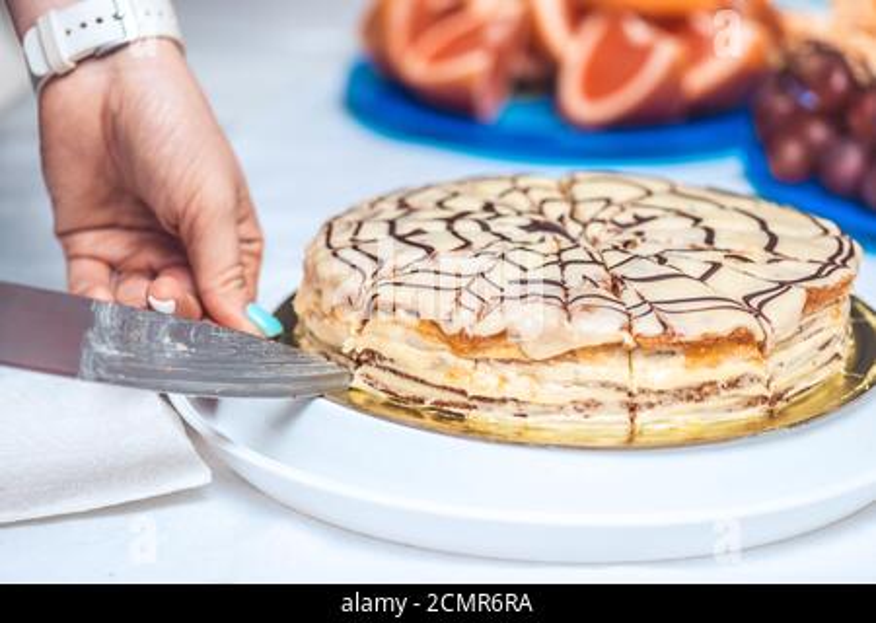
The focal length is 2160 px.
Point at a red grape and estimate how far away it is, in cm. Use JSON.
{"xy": [843, 166], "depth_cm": 117.8}
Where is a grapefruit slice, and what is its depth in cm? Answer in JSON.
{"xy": [621, 73], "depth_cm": 134.0}
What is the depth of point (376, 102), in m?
1.397
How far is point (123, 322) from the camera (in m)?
0.874
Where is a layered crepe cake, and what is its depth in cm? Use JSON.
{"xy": [583, 302], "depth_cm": 87.0}
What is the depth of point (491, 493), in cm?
83.6
